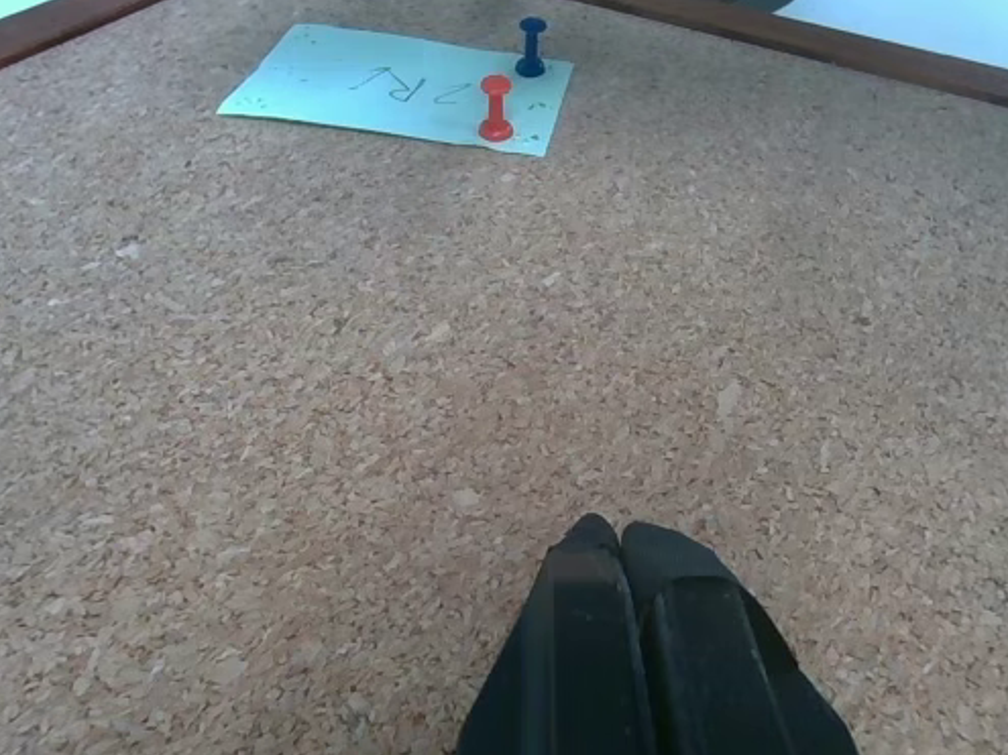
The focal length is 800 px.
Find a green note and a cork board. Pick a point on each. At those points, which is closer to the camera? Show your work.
Green note: pixel (394, 92), depth ≈ 18.9 cm
Cork board: pixel (208, 558), depth ≈ 10.4 cm
Compare the depths: 10.4 < 18.9
Closer to the camera: cork board
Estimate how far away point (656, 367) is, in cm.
13.3
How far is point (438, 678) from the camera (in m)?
0.095
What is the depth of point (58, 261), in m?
0.141
